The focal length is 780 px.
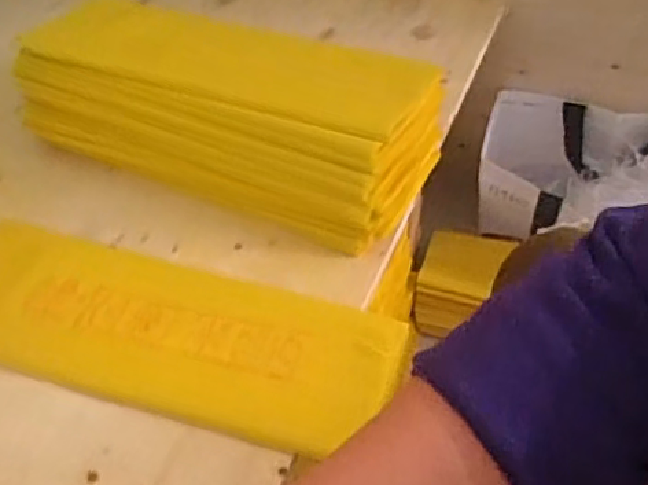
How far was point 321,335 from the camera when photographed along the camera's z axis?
0.559 metres

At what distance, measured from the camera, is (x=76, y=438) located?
521 mm

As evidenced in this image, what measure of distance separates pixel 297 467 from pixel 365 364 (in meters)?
0.085

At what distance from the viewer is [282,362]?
54.2cm

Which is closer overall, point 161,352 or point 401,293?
point 161,352

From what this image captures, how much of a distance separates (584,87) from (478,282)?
0.948 ft

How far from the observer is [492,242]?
110.5 cm

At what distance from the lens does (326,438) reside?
0.509 metres

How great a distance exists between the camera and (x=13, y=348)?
0.564 metres

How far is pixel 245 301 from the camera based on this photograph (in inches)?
22.84

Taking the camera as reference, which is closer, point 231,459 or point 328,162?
point 231,459

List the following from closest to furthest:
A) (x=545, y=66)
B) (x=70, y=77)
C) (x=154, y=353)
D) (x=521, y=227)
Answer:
1. (x=154, y=353)
2. (x=70, y=77)
3. (x=545, y=66)
4. (x=521, y=227)

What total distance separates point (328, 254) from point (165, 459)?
0.201 meters

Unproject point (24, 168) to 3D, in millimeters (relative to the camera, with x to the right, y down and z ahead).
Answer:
(-279, -69, 723)

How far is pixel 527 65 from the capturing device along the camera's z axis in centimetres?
99.9

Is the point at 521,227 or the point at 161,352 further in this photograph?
the point at 521,227

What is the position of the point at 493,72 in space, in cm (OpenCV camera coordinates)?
(22.5, -22.6, 102.4)

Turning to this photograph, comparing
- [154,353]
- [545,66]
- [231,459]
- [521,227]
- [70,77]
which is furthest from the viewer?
[521,227]

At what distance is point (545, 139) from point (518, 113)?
6.3 centimetres

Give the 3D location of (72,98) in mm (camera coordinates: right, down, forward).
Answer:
(-218, -125, 669)

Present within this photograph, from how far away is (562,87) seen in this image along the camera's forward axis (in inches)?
40.01

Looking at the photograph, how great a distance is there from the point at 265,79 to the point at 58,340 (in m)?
0.254

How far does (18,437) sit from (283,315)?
0.195m
